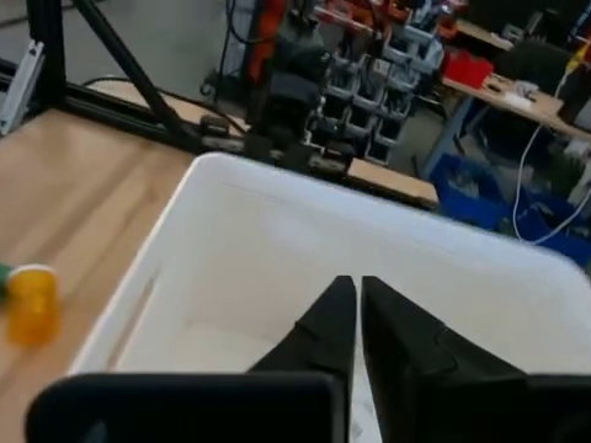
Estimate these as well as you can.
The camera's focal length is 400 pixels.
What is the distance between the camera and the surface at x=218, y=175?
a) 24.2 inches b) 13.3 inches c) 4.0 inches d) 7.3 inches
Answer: b
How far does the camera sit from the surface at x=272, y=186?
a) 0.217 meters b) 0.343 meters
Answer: b
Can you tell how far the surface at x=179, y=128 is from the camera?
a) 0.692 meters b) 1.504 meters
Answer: a
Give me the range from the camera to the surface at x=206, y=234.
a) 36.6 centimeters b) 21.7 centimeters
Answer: a
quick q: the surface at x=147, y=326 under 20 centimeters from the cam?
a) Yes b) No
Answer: b
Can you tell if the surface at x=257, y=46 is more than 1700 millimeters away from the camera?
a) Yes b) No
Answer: a
